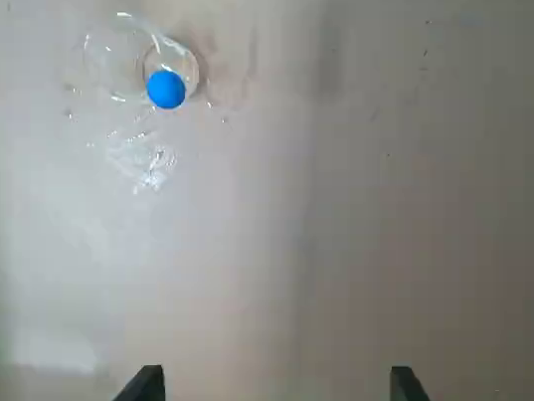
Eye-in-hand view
Q: distance between the tabletop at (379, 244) and the blue ball at (166, 90) (cm)? -> 35.3 cm
